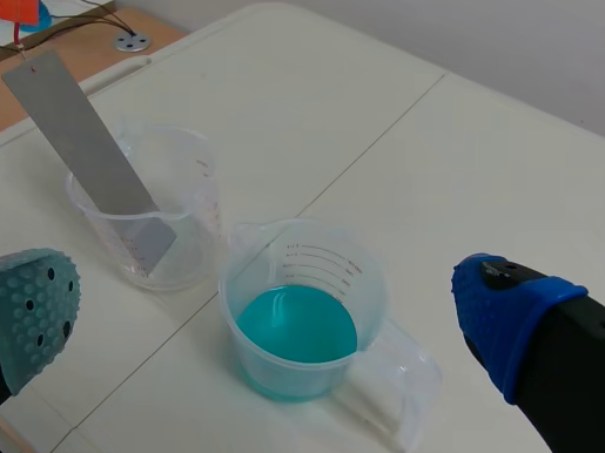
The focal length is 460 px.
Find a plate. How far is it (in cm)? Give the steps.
Position in the image: (79, 139)
Edges: (22, 62), (155, 263)
Size in the image = √((155 − 22)² + (263 − 62)²) = 241 px
Actual size ≈ 14.2 cm
Depth = focal length × actual size ÷ size in the image = 460 × 14.2 ÷ 241 = 27.1 cm
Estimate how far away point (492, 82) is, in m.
0.665
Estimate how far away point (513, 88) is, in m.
0.653
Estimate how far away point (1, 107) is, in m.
0.764
